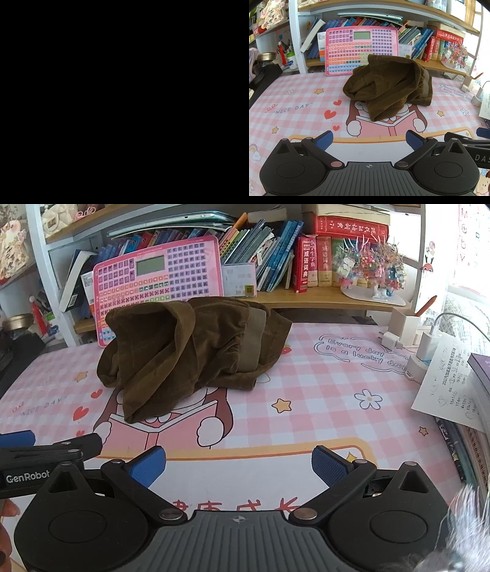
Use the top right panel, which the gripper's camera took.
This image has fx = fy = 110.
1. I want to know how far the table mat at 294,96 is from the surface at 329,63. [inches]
7.7 in
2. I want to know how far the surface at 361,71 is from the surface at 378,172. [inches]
10.3 in
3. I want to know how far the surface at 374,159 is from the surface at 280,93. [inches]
16.9 in
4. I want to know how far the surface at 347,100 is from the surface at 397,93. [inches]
5.8 in
